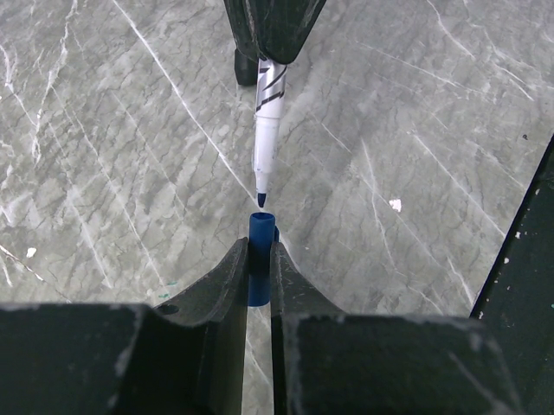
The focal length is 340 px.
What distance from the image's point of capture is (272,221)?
5.57 inches

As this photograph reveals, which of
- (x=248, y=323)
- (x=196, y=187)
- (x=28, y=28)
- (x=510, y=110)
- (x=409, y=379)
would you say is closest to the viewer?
(x=409, y=379)

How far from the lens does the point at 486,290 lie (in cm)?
21.3

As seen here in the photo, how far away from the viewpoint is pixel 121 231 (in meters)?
0.224

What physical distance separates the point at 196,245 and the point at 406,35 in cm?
24.1

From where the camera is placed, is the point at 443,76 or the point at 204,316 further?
the point at 443,76

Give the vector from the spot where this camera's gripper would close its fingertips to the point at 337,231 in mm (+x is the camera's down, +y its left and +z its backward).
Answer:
(-3, -46, -76)

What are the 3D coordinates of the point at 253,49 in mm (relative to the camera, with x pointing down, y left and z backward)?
(-55, 8, -115)

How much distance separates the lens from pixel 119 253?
0.718 ft

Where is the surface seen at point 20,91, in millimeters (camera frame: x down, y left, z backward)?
(-92, 198, -259)

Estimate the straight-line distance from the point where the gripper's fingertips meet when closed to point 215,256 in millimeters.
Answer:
78

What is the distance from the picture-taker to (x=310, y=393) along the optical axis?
0.103 ft

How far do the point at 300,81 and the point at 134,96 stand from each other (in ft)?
0.422

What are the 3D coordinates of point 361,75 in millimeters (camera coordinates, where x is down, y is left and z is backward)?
(-106, -68, -267)

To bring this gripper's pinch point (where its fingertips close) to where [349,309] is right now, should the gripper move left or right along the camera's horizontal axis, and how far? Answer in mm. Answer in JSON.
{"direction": "right", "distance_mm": 51}

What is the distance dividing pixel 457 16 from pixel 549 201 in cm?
17.4

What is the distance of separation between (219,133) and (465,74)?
0.201m

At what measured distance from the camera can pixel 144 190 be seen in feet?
0.765

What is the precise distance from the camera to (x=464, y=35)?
28.1 cm

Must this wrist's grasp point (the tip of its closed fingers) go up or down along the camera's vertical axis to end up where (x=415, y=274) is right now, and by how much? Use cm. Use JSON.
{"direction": "down", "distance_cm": 2.4}

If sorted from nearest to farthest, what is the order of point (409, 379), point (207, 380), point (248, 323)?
point (409, 379) < point (207, 380) < point (248, 323)

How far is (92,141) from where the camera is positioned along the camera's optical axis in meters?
0.245

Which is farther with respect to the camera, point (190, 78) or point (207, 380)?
point (190, 78)

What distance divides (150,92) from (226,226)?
0.126 meters

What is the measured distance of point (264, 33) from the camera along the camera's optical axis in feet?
0.336

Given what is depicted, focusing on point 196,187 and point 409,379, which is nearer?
point 409,379

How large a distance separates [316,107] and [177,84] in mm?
110
